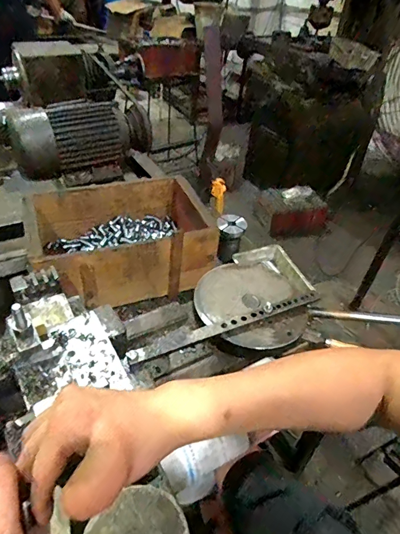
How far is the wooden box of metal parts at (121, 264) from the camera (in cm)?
83.2
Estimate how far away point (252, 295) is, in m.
0.638
